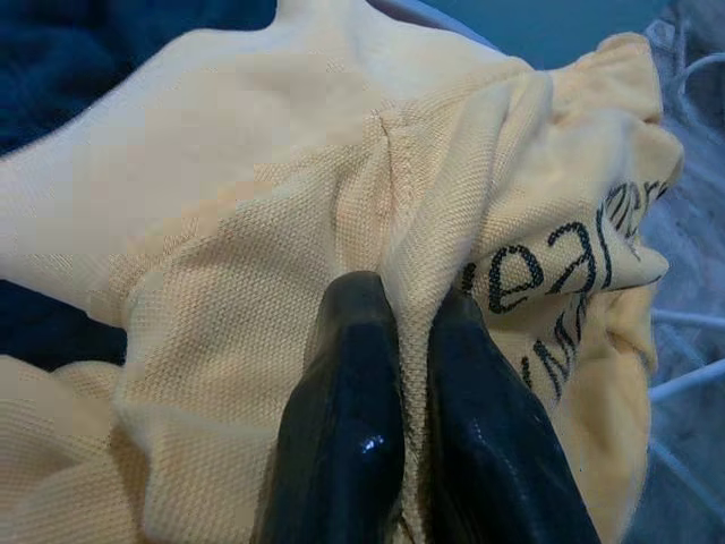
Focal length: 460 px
Operator: i need the depth for point (441, 384)
Measure in centimetres. Digits only.
Robot: 6.5
Operator: i need the depth for point (436, 24)
Measure in centimetres. Digits only.
Robot: 24.7
Operator: i need the depth for point (603, 197)
Measure in centimetres. Digits only.
Robot: 11.7
Operator: i need the depth for point (384, 249)
Measure in centimetres. Digits only.
Robot: 10.5
Operator: i need the depth for point (65, 296)
Measure in centimetres. Digits only.
Robot: 9.9
